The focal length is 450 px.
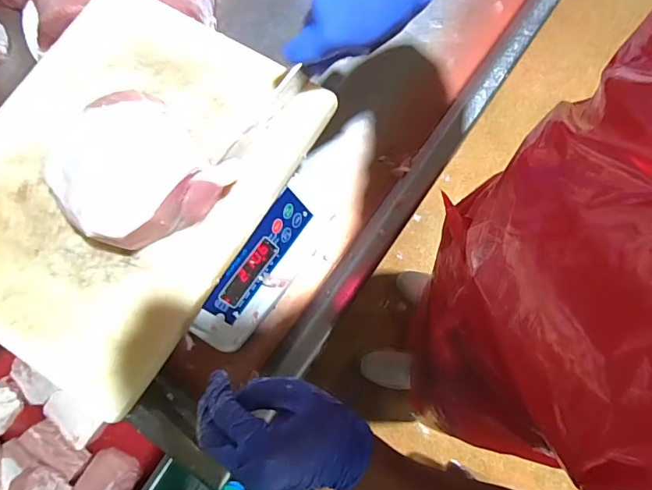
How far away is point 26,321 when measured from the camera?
0.439 meters

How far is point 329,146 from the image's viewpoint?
653mm

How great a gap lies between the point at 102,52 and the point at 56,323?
0.973 ft

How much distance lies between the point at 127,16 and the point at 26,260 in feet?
0.938

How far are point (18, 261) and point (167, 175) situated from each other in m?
0.176

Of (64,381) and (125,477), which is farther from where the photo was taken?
(125,477)

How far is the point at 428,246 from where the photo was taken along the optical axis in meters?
1.474

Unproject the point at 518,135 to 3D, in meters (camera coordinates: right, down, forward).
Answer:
(0.684, -0.387, 1.575)

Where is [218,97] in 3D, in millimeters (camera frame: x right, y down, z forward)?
(-113, -157, 484)

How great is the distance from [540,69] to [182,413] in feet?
5.560

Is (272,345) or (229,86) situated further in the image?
(272,345)

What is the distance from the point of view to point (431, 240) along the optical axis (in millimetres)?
1481

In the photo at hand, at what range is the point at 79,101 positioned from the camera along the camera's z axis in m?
0.496

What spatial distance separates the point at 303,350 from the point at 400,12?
0.398m

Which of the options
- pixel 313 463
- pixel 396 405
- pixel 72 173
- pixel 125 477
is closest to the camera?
pixel 313 463

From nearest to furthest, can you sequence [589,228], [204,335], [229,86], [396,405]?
[589,228] < [229,86] < [204,335] < [396,405]

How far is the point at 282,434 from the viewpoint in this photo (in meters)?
0.327

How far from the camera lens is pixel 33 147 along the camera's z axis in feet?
1.621

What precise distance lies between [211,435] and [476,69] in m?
0.614

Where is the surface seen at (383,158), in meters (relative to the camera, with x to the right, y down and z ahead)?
(0.083, -0.123, 0.643)

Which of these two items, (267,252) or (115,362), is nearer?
(115,362)

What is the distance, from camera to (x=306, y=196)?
0.635 m

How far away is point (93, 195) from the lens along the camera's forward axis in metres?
0.411
